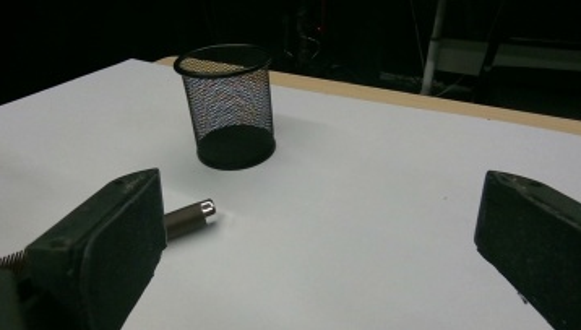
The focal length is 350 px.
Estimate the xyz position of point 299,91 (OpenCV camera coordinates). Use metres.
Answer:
(0.012, -0.102, 0.493)

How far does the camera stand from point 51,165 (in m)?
0.364

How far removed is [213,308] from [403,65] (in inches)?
78.49

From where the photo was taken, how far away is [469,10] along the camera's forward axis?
1.542 m

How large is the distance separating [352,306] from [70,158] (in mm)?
327

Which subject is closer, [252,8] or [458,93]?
[252,8]

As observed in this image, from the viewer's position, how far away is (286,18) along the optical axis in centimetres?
175.3

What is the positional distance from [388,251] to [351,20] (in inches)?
73.35

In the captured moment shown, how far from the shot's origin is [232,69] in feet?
1.152

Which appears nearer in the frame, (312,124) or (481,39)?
(312,124)

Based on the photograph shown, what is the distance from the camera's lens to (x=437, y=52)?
1.552m

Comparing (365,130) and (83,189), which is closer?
(83,189)

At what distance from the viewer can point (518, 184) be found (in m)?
0.078

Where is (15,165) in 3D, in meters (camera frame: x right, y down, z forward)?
(-0.289, 0.000, 0.365)

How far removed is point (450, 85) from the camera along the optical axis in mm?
1834

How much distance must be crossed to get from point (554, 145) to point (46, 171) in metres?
0.515

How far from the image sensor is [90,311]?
0.060m

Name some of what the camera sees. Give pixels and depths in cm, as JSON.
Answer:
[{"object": "cup", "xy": [226, 106], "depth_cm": 30.7}]
